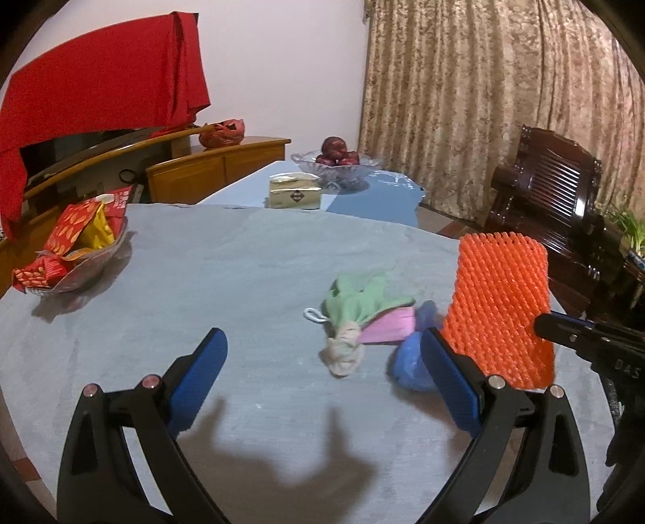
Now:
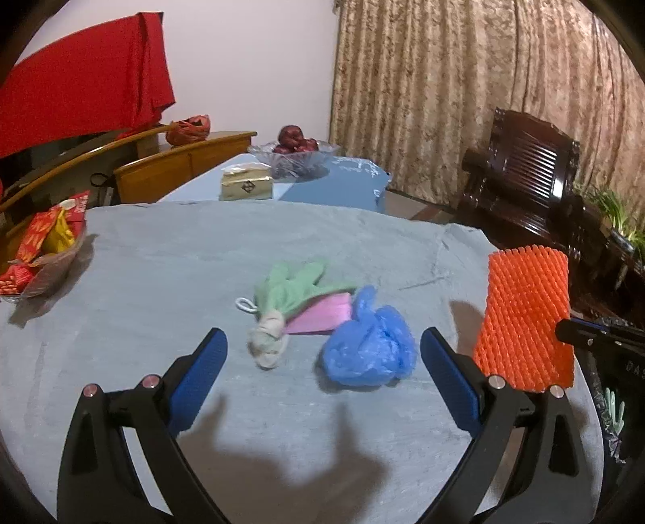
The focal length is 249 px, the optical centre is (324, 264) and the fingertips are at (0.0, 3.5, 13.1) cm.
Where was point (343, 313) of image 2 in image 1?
[408, 326]
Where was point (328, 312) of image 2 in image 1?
[394, 324]
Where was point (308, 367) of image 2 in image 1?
[379, 375]
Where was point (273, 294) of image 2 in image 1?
[347, 306]
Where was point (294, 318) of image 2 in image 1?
[364, 328]
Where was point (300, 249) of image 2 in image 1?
[356, 261]
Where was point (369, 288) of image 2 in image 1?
[429, 304]
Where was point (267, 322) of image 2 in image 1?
[347, 332]
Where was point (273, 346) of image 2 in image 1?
[350, 355]
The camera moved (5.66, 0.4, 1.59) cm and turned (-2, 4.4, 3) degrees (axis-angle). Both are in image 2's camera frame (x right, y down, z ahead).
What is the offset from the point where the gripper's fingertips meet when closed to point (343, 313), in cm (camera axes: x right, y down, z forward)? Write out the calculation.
Same point in image 1: (408, 326)
Lens distortion: too large to triangulate
Depth ≈ 24.6 cm
Right of the camera = (x - centre x) * depth / focal length = (343 - 324) * 24.6 / 249 = 1.9 cm
Down from the camera = (y - centre y) * depth / focal length = (313 - 264) * 24.6 / 249 = 4.8 cm
From the fingertips = (right, down, depth) - fingertips = (1.9, 4.8, 24.6) - (0.0, 3.5, 13.1) = (1.9, 1.3, 11.5) cm
If I closed now, would that point be between the fingertips? no
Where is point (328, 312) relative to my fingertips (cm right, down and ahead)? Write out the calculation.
Same point in image 1: (394, 324)
Lens distortion: too large to triangulate
Depth ≈ 24.9 cm
Right of the camera = (x - centre x) * depth / focal length = (328 - 324) * 24.9 / 249 = 0.4 cm
Down from the camera = (y - centre y) * depth / focal length = (312 - 264) * 24.9 / 249 = 4.8 cm
From the fingertips = (right, down, depth) - fingertips = (0.4, 4.8, 24.9) - (0.0, 3.5, 13.1) = (0.4, 1.3, 11.8) cm
If I closed now, would that point be between the fingertips? no
